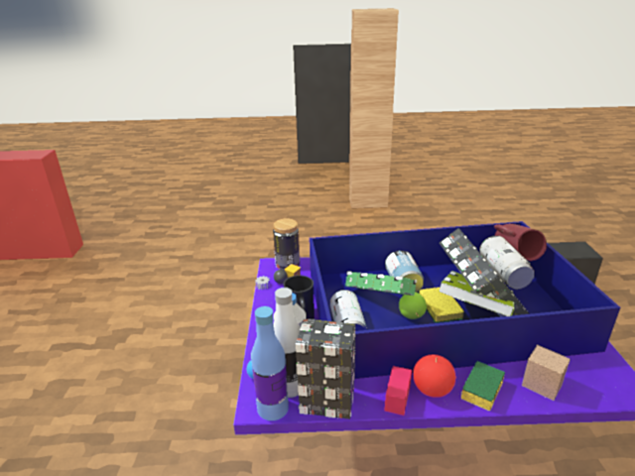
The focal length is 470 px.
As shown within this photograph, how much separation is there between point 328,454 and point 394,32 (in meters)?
2.195

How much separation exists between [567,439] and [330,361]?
3.844 ft

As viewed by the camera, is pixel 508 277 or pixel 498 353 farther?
pixel 508 277

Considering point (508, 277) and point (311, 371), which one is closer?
point (311, 371)

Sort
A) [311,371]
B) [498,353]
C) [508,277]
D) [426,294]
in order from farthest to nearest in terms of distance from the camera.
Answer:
[426,294] > [508,277] > [498,353] > [311,371]

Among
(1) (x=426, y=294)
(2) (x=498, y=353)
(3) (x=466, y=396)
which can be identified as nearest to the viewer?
(3) (x=466, y=396)

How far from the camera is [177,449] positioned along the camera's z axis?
1.542m

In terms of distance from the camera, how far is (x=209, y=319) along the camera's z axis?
7.005ft

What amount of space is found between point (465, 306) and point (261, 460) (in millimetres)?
841

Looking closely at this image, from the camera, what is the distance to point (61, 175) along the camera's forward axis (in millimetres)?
2551

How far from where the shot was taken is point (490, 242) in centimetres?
116.2

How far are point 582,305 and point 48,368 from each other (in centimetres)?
191.3

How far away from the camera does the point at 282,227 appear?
127.0cm

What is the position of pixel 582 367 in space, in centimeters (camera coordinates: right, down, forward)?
(55.5, 27.1, 97.9)

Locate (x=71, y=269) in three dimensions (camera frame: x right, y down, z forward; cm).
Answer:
(-133.4, 17.0, 254.5)

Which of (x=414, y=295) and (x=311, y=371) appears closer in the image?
(x=311, y=371)

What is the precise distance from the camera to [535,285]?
4.062ft

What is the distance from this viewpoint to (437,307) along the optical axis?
1.119 meters

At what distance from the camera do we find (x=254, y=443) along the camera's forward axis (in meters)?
1.556

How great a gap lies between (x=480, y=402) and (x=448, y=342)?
0.124 m

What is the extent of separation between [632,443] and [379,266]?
41.64 inches

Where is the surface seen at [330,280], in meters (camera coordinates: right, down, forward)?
(0.037, 0.115, 1.280)

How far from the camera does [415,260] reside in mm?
1318
